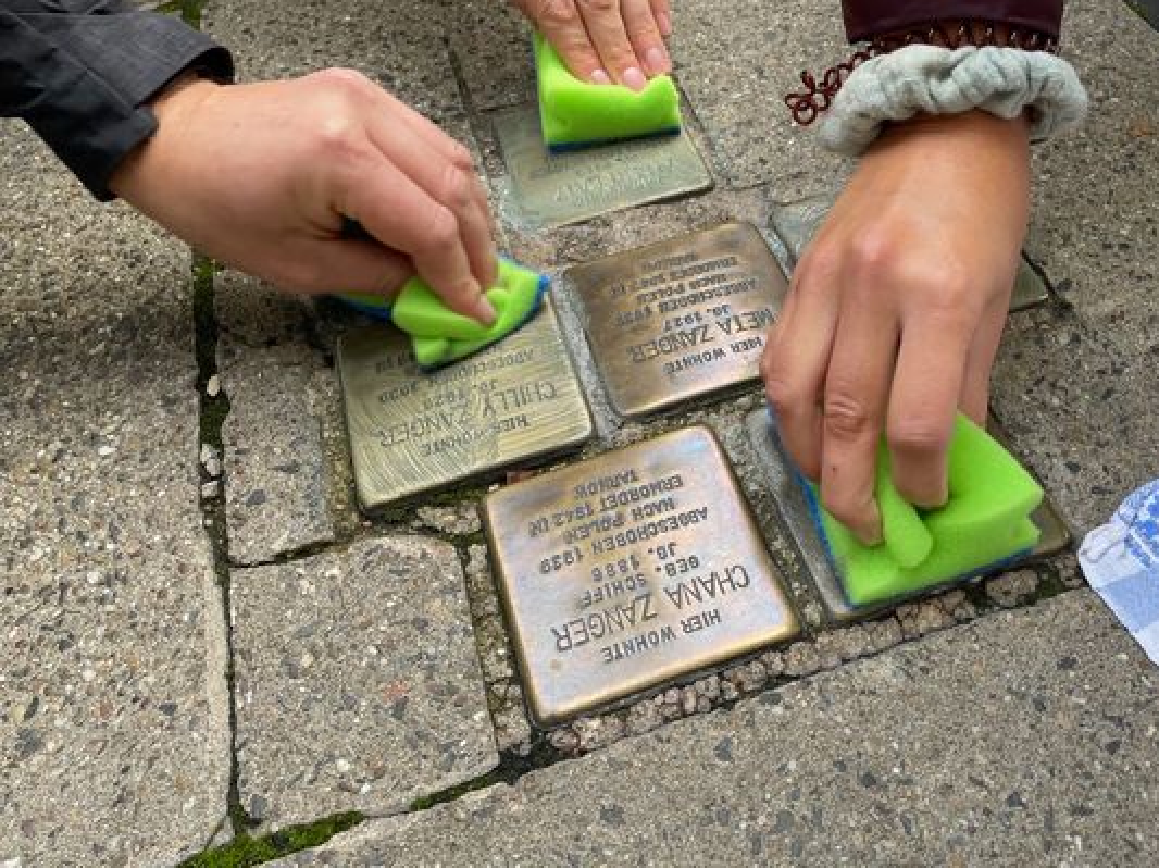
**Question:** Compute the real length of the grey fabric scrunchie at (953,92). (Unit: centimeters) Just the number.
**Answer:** 8.8

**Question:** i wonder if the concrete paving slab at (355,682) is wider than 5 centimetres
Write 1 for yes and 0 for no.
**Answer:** 1

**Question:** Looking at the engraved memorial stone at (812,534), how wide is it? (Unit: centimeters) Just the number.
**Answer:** 9.3

